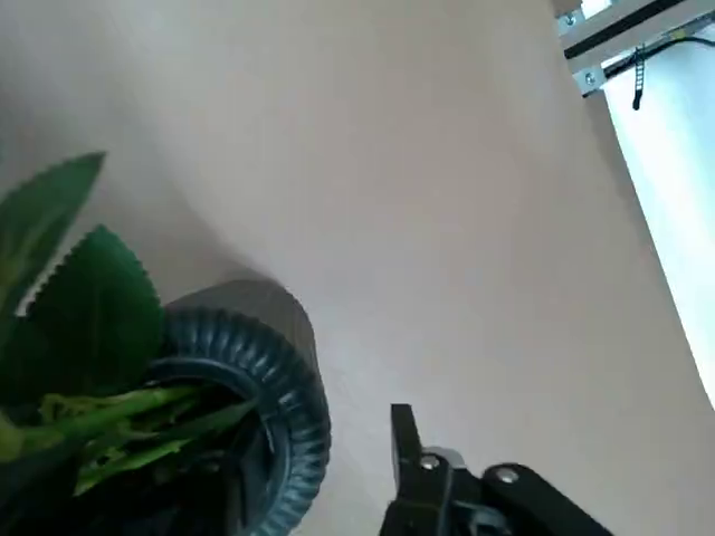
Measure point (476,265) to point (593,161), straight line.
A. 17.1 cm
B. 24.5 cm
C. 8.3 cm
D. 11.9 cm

A

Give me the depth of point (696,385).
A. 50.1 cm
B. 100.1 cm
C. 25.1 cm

A

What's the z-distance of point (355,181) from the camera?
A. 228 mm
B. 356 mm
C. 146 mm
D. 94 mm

B

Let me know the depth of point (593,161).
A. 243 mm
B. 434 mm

B

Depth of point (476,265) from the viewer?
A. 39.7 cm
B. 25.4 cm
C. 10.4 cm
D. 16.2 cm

A

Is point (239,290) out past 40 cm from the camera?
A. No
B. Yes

A

